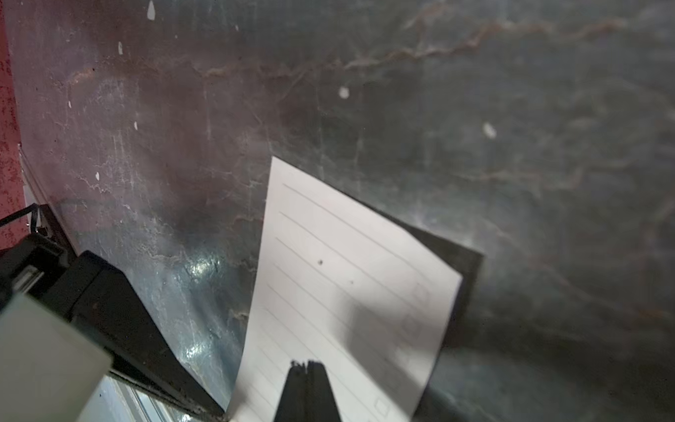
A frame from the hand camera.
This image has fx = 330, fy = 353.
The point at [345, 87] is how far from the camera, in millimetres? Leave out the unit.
92
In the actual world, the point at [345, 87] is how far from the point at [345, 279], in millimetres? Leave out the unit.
53
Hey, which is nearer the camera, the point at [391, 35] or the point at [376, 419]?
point at [391, 35]
